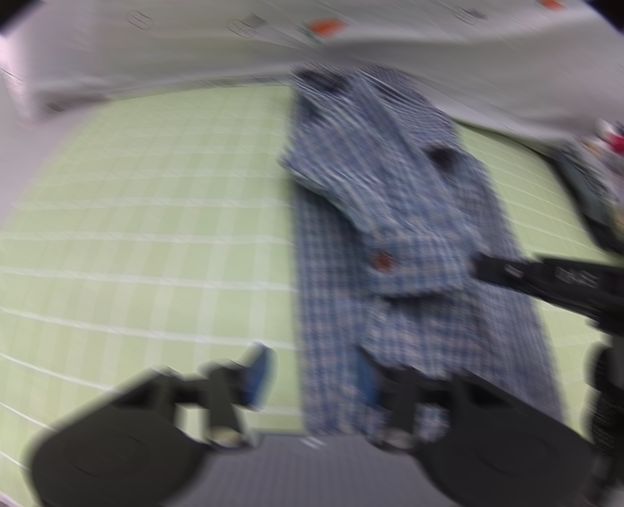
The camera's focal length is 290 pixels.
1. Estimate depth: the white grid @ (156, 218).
About 27.0 cm.
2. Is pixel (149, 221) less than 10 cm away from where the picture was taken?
No.
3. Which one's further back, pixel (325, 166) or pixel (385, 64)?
Pixel (385, 64).
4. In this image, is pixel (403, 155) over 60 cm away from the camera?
No.
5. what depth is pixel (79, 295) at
About 21.8 cm.
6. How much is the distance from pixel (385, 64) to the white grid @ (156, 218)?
About 48.5 cm.
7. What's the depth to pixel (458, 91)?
About 45.1 cm.
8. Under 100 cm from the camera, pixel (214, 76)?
Yes.
